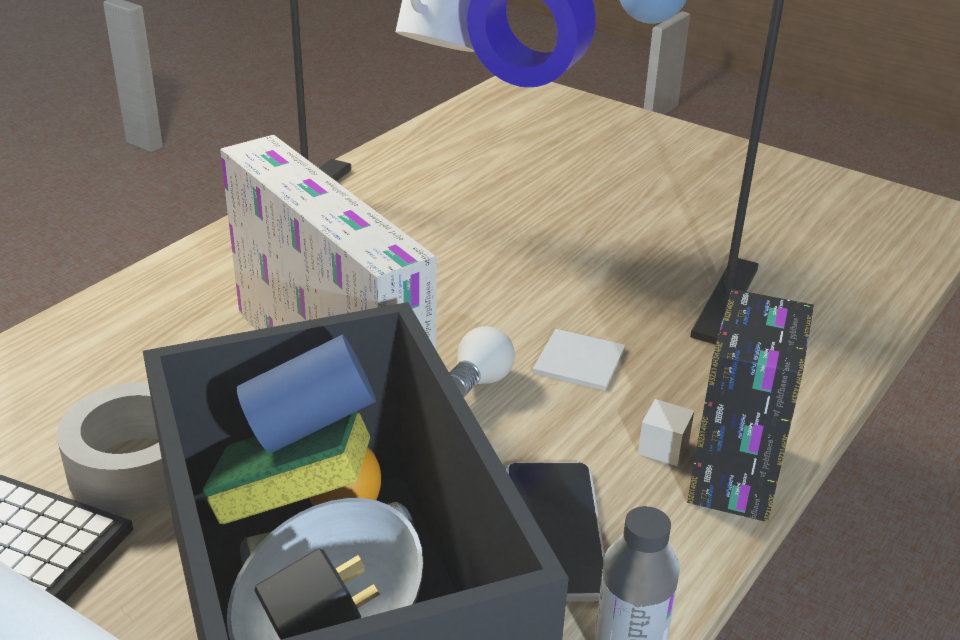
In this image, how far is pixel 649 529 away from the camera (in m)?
0.734

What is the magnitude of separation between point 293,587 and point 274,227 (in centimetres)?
41.9

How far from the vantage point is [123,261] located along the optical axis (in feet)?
8.973

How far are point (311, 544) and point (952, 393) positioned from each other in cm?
194.7

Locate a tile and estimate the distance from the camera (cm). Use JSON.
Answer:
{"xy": [579, 359], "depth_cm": 109.3}

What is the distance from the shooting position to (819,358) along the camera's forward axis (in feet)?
3.653

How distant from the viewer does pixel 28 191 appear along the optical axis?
3.015m

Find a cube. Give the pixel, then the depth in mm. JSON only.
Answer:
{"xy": [665, 432], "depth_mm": 963}

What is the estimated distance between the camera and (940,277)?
49.04 inches

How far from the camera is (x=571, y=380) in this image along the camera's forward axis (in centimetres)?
107.0

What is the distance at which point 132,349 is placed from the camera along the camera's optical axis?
1097 millimetres

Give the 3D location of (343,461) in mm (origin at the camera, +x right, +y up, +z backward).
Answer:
(-93, -97, -769)

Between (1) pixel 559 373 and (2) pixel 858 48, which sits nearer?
(1) pixel 559 373

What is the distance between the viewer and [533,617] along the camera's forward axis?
2.128 feet

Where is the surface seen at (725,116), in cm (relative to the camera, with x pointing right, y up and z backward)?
(77.0, 63.8, -353.4)

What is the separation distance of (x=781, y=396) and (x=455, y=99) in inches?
35.03

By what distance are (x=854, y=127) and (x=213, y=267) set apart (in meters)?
2.742

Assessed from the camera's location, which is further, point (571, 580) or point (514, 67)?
point (514, 67)

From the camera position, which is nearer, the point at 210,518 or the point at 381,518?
the point at 381,518
